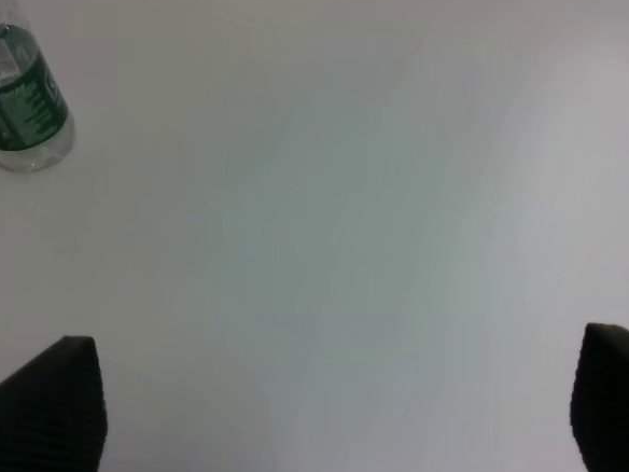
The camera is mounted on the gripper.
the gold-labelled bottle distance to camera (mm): Gold-labelled bottle not visible
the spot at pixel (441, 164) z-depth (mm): 428
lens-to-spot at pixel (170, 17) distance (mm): 495
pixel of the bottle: (17, 102)
